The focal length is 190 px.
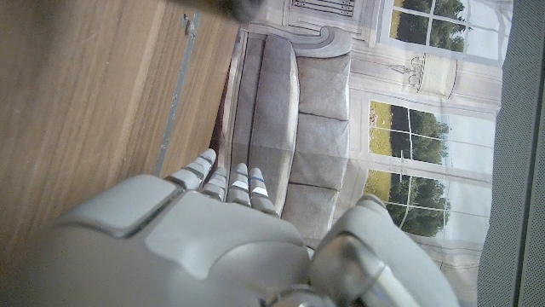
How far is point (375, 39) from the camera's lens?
581mm

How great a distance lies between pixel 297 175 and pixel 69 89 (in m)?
0.477

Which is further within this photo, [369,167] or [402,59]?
[402,59]

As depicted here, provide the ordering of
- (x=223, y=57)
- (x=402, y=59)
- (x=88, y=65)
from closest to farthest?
(x=88, y=65)
(x=223, y=57)
(x=402, y=59)

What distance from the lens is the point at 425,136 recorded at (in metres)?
0.570

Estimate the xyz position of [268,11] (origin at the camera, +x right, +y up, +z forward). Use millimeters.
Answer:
(-16, 401, 555)

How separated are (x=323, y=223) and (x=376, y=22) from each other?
0.586m

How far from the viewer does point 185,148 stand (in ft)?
1.111

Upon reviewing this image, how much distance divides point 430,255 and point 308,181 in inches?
16.51

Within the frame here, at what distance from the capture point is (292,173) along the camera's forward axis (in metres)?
0.542

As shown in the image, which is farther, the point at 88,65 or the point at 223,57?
the point at 223,57

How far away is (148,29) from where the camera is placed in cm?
17.0

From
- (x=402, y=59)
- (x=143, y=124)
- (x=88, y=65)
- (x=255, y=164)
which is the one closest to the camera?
(x=88, y=65)

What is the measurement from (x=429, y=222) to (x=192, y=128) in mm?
670

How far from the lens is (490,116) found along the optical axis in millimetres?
597

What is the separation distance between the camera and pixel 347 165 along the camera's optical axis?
529mm

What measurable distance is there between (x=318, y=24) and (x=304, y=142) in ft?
1.114

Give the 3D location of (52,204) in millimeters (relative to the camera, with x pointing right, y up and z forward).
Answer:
(-141, -26, 120)

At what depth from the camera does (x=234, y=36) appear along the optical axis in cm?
50.8

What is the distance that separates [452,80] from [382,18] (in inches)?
11.27

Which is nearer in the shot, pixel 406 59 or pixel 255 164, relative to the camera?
pixel 255 164

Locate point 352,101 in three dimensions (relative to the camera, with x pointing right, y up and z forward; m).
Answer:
(0.234, 0.161, 0.562)

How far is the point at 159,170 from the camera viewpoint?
0.259m
